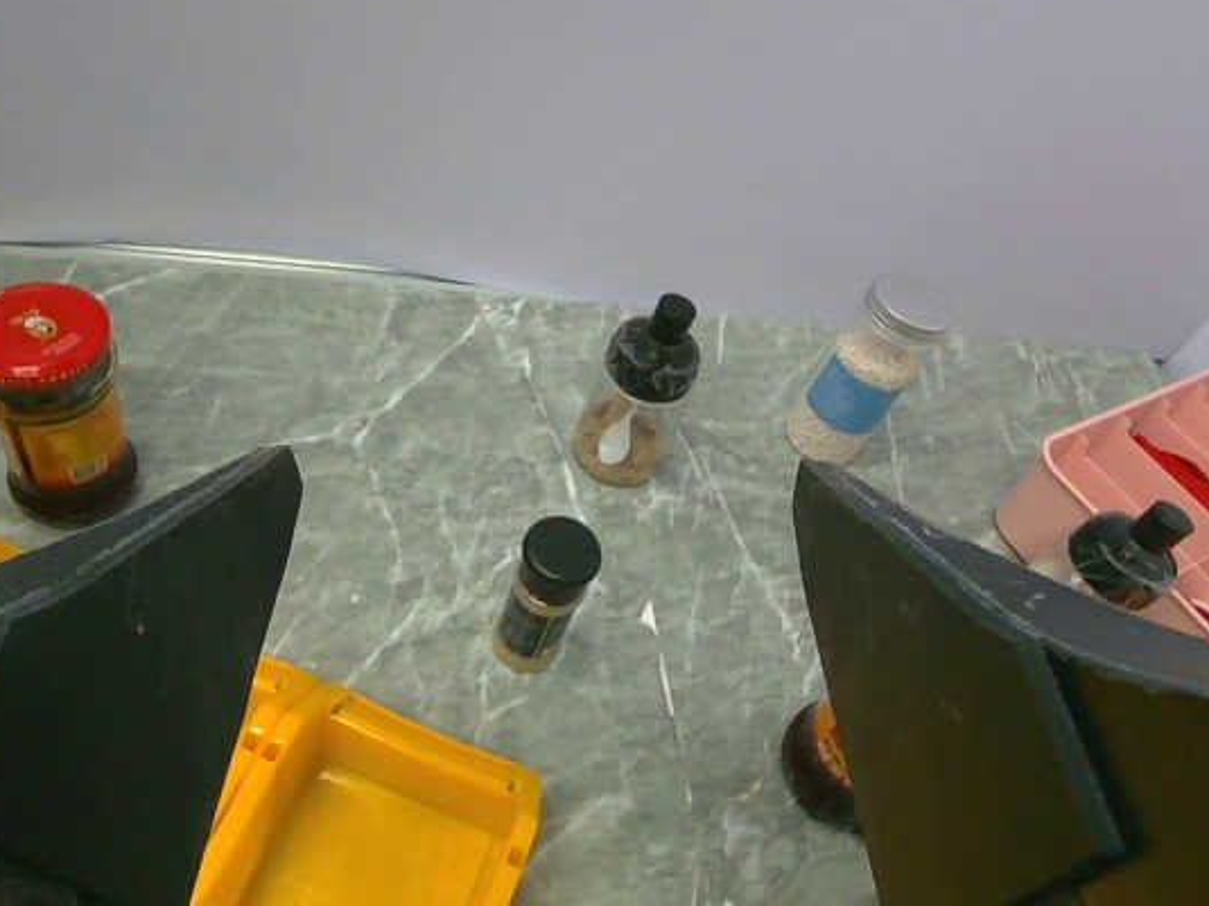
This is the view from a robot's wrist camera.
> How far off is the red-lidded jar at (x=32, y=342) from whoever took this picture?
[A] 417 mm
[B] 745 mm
[A] 417 mm
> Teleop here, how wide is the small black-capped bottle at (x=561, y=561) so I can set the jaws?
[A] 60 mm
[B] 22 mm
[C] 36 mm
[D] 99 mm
[C] 36 mm
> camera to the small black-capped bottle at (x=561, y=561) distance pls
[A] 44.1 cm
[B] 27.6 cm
[A] 44.1 cm
